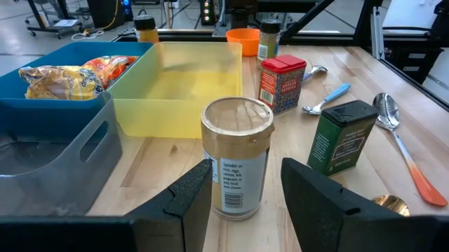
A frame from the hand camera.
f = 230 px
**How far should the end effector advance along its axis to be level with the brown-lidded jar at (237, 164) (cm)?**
Roughly 6.2 cm.

